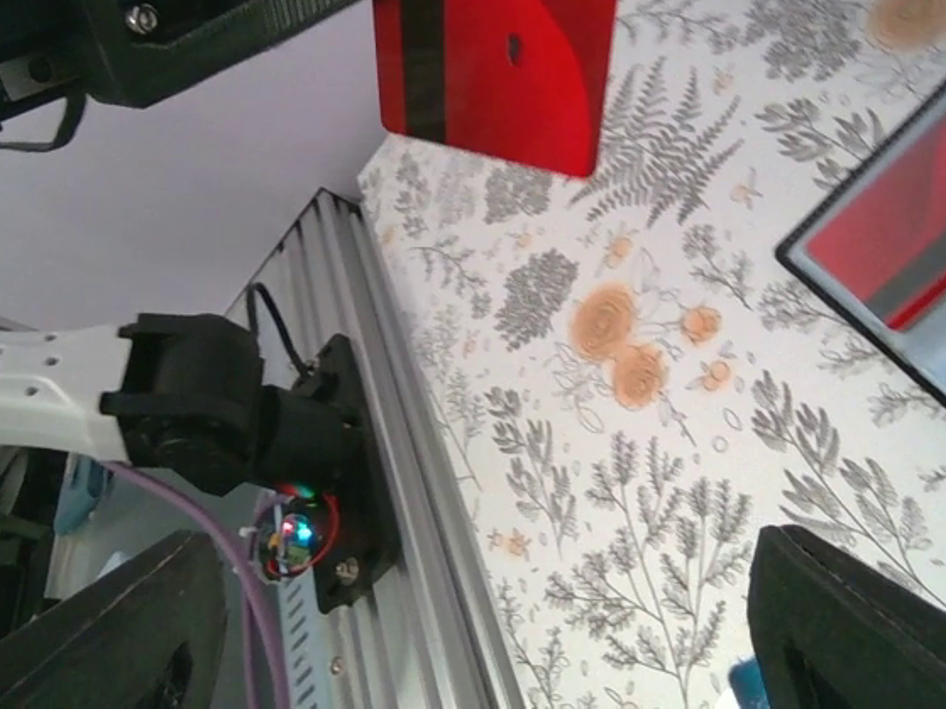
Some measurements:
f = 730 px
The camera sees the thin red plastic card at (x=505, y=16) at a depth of 140 mm.
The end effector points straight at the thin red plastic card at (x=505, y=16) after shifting 1 mm to the right and 63 mm up.
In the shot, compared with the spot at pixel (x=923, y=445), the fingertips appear lower.
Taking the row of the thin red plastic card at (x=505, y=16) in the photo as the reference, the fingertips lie below it.
